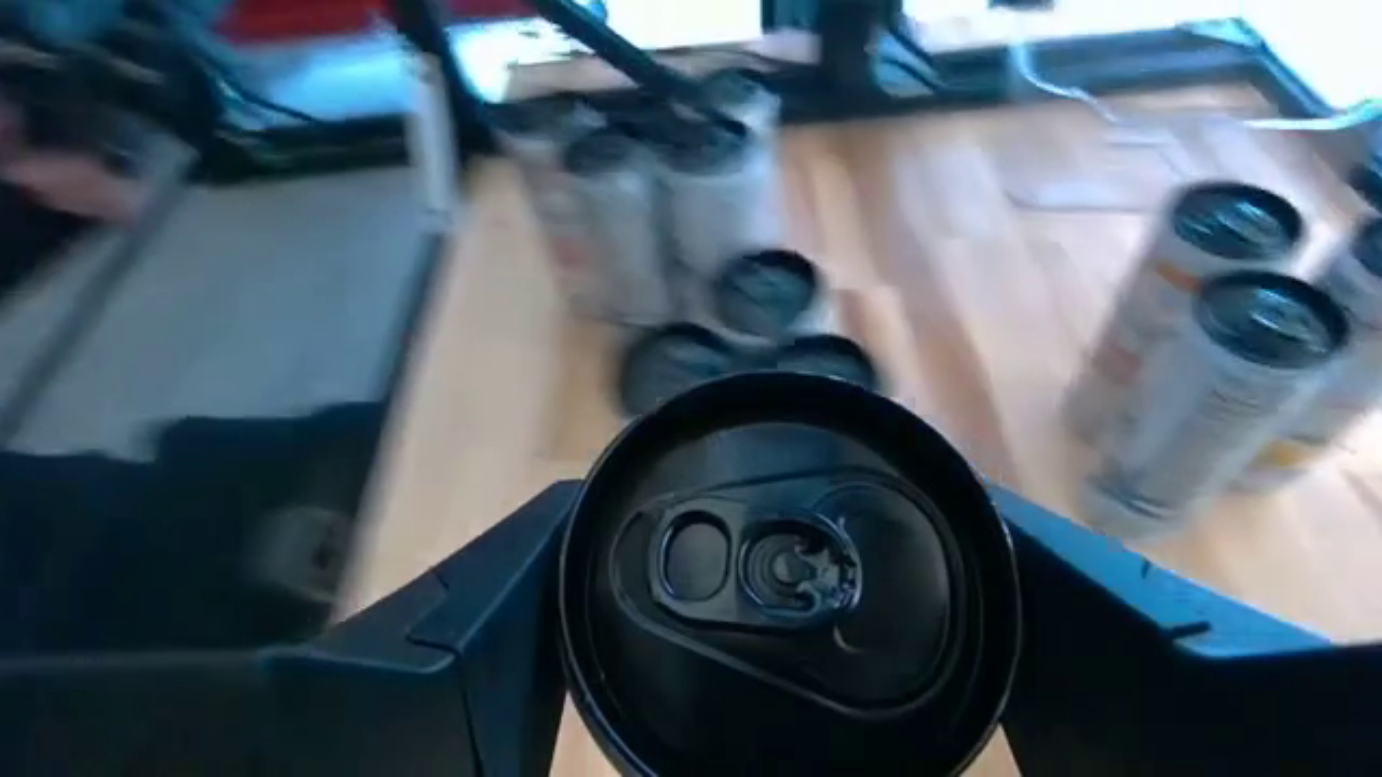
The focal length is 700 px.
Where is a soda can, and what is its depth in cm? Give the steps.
Location: (769, 294)
Opposite edges: (708, 311), (826, 284)
Size in pixels = √((826 − 708)² + (311 − 284)²) = 121 px
True size ≈ 5.6 cm
Depth = focal length × true size / size in pixels = 700 × 5.6 / 121 = 32.4 cm
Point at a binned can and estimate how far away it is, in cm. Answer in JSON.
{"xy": [1231, 227], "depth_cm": 31.4}
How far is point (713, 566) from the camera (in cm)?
8.6
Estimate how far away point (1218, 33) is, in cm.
65.4
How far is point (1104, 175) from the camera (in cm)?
57.4
